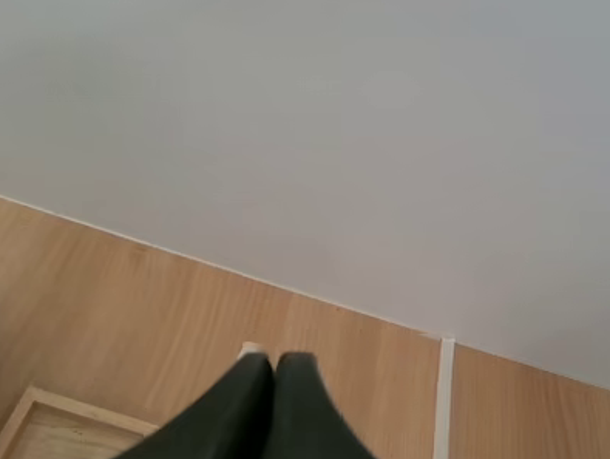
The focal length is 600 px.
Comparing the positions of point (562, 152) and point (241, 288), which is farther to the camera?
point (241, 288)

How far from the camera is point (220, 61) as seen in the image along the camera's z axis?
359mm

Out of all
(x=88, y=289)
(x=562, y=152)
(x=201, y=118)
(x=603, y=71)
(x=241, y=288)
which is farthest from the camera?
(x=241, y=288)

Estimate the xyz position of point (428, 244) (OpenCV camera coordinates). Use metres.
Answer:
(0.092, 0.011, 0.440)

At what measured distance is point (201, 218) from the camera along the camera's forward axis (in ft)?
1.57

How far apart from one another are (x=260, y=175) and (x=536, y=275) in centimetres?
21.9

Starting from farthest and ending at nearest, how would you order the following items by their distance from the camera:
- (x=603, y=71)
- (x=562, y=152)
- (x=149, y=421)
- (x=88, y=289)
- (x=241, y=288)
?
1. (x=241, y=288)
2. (x=88, y=289)
3. (x=149, y=421)
4. (x=562, y=152)
5. (x=603, y=71)

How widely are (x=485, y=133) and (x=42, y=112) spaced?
30.1cm

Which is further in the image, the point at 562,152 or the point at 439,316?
the point at 439,316

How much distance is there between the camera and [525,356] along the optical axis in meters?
0.52

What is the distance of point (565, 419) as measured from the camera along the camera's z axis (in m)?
0.50

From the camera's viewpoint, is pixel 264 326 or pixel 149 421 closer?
pixel 149 421

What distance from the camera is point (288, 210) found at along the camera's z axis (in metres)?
0.45

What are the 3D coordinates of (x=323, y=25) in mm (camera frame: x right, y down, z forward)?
(10, -112, 325)

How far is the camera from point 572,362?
20.16 inches

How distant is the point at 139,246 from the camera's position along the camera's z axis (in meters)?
0.52

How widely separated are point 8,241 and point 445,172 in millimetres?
347

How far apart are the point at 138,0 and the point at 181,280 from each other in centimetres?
23.7

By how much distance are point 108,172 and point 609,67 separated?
348 millimetres

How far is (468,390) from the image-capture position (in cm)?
49.9

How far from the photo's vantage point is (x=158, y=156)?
43.4cm

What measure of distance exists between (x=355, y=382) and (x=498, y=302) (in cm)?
13.1

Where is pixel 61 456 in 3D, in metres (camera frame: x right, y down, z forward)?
(-0.155, 0.145, 0.394)
